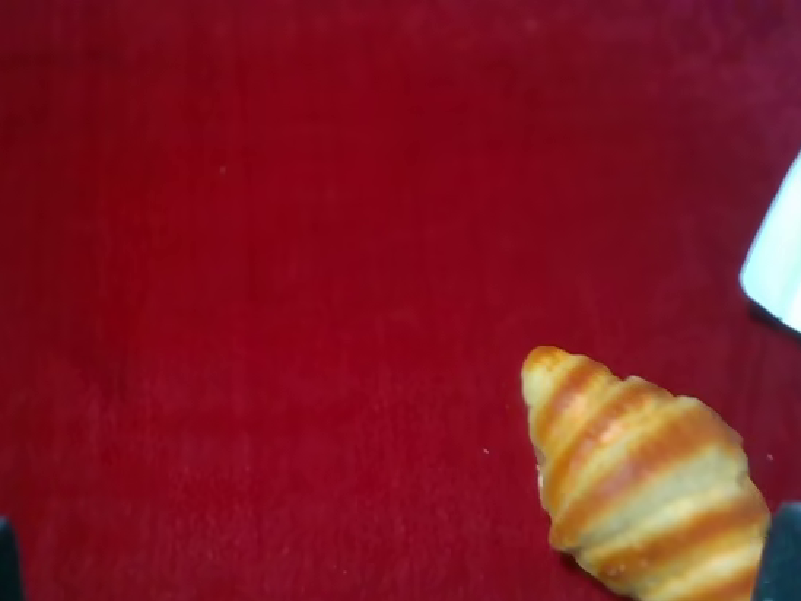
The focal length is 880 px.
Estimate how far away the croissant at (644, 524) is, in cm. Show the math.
Physical size ≈ 7.8 cm
Opposite edges: (604, 583), (718, 416)
Size in the image = √((718 - 604)² + (583 - 416)²) = 202 px
Distance = focal length × physical size / size in the image = 880 × 7.8 / 202 = 34.0 cm
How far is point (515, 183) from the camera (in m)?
0.433
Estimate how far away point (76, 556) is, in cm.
37.0
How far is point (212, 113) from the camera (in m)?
0.456
